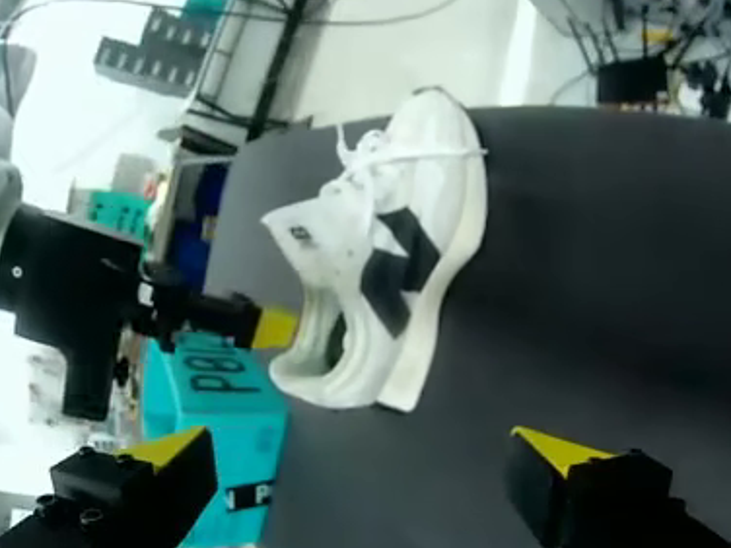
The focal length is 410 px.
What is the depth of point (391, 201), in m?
0.319
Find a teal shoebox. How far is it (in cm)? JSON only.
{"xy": [212, 385], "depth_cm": 54.3}
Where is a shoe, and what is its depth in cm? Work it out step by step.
Position in the image: (376, 249)
Edge pixels: (280, 208), (454, 277)
Span in pixels = sqrt((454 - 280)^2 + (277 - 208)^2) = 187 px
Physical span: about 14.8 cm
Depth = focal length * physical span / span in pixels = 410 * 14.8 / 187 = 32.4 cm
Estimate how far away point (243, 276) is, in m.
0.782
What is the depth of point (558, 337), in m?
0.256
